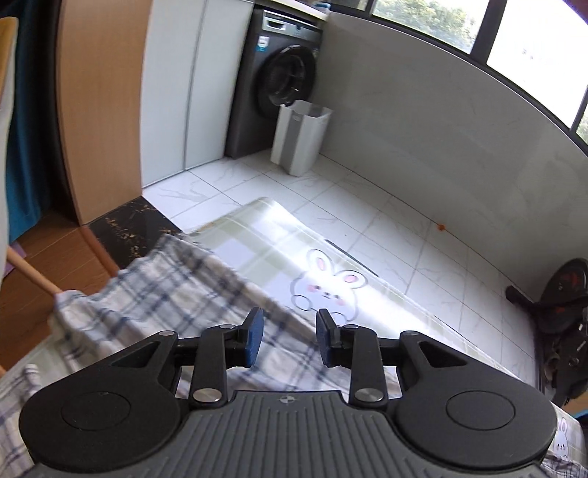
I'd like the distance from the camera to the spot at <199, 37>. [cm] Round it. 82 centimeters
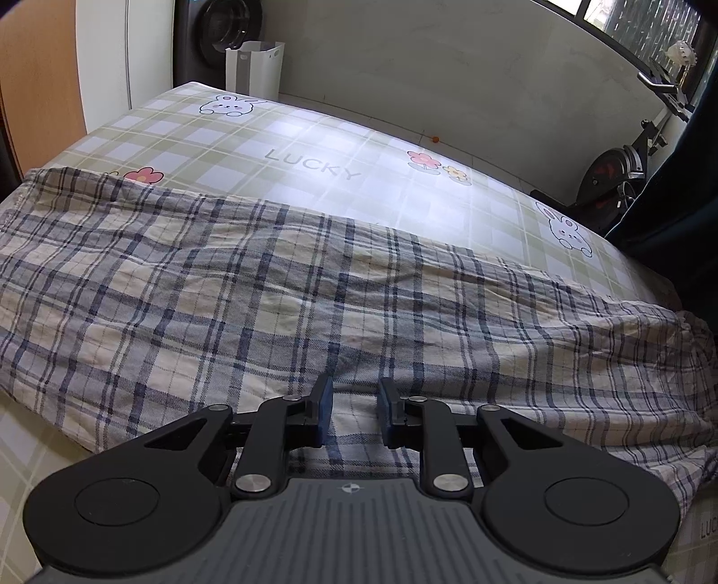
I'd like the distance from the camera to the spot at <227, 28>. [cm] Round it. 119 centimeters
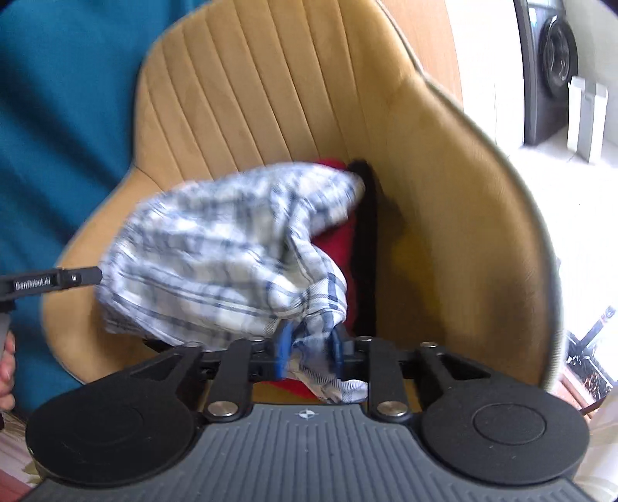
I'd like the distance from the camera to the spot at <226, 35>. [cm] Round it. 28 centimeters
